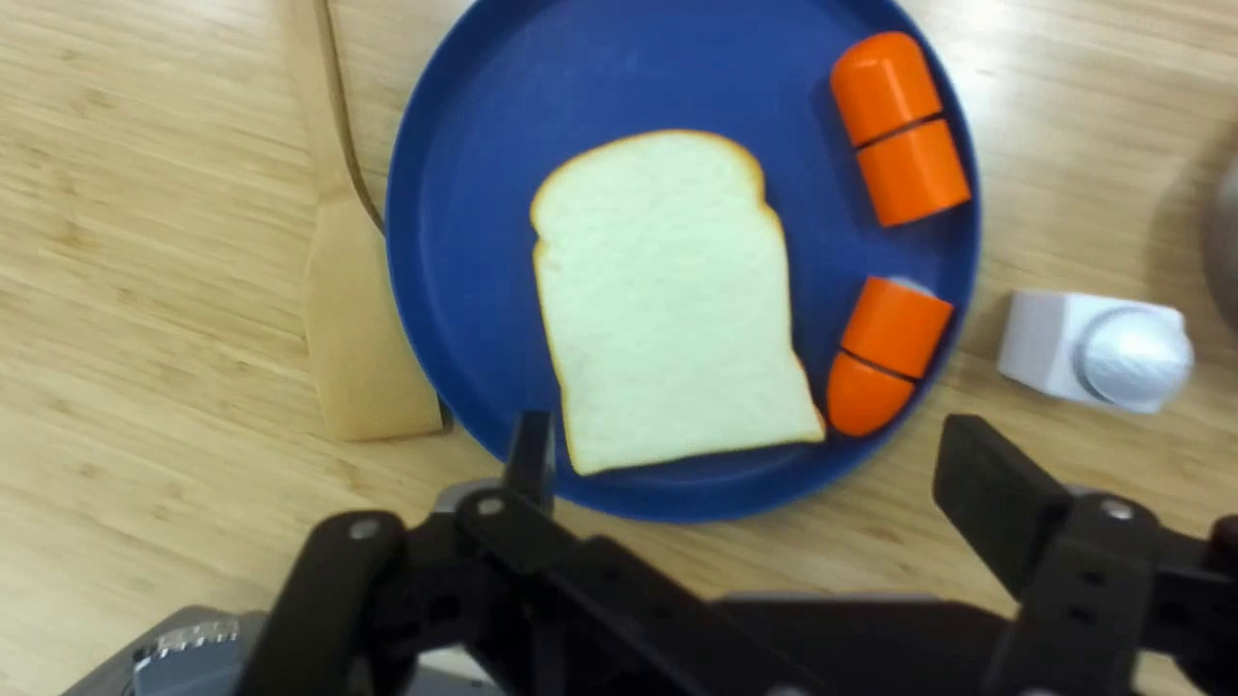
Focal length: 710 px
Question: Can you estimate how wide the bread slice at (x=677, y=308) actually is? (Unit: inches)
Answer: Roughly 4 inches.

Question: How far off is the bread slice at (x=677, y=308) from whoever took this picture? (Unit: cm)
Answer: Roughly 29 centimeters.

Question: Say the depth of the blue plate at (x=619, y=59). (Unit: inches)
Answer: Roughly 12 inches.

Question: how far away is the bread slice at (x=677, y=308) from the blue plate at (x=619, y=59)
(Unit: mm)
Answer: Roughly 108 millimeters.

